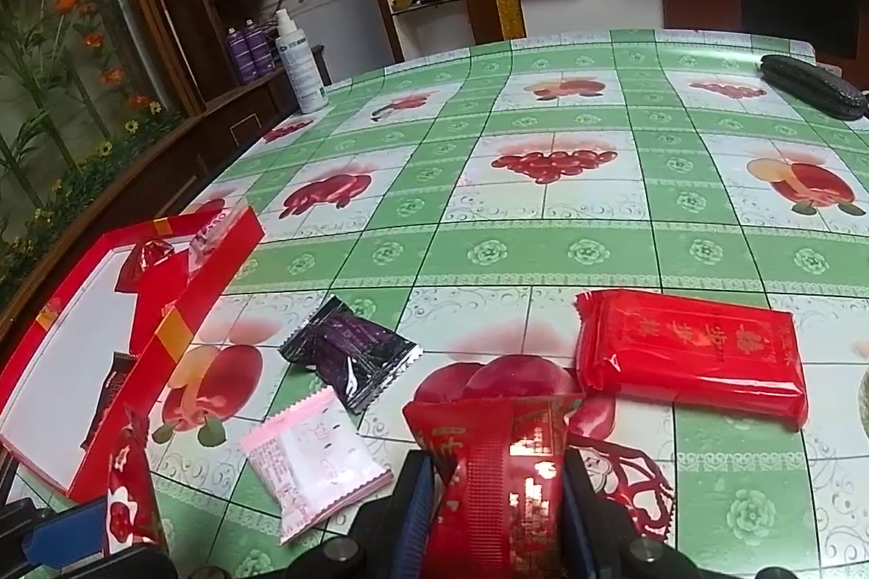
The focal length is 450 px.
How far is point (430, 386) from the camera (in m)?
0.208
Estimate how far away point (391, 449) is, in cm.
18.9
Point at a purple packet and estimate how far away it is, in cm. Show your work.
Location: (349, 352)
Endpoints: (324, 382), (372, 321)
Apparent size = sqrt((372 - 324)^2 + (382 - 321)^2) = 78 px
True size ≈ 3.9 cm
Distance from the camera = focal length * true size / apparent size = 450 * 3.9 / 78 = 22.5 cm
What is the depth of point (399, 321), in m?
0.240
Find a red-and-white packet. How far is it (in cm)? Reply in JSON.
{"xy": [635, 486], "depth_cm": 13.5}
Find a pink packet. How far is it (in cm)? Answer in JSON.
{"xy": [310, 466], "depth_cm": 17.0}
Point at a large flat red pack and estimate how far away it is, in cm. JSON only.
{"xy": [687, 349], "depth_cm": 17.5}
